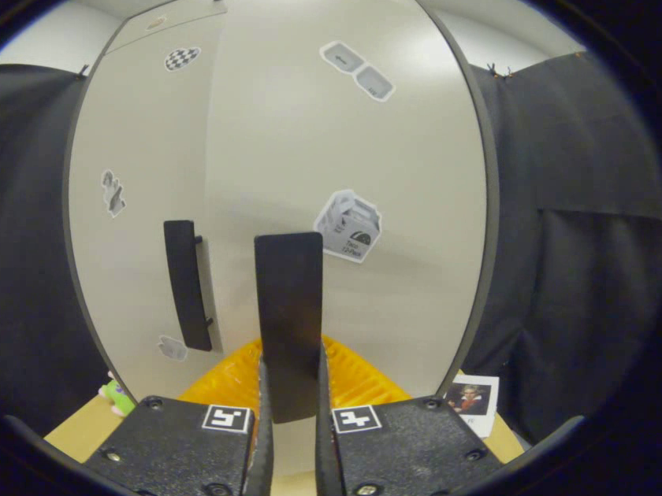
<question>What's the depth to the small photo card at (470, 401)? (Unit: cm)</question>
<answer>Close to 32 centimeters.</answer>
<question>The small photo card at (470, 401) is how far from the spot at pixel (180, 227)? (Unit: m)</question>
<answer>~0.52 meters</answer>
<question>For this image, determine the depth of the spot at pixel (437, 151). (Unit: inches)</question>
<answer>It's 7 inches away.</answer>
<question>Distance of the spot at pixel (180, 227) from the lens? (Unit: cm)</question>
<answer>It's roughly 15 centimeters from the lens.</answer>
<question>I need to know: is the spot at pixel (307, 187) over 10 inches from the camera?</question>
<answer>no</answer>
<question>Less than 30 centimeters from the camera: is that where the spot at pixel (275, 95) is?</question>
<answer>yes</answer>
